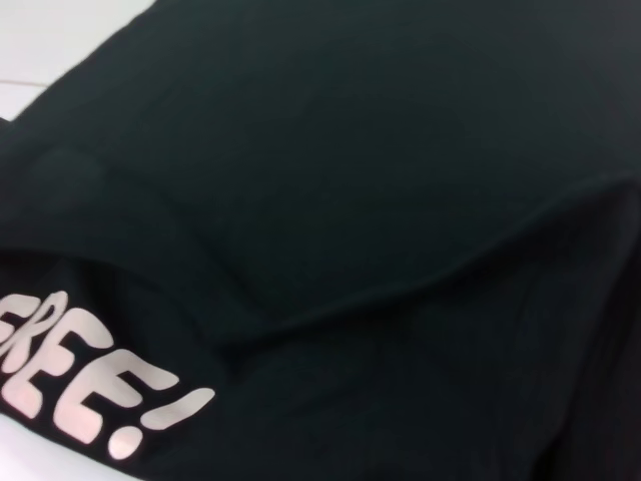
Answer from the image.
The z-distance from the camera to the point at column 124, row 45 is 577 millimeters.
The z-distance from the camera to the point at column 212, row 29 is 557 millimeters.
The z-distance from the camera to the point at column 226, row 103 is 456 millimeters.
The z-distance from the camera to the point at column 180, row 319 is 310 millimeters.
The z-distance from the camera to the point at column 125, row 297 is 333 millimeters.
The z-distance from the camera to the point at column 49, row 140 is 480 millimeters.
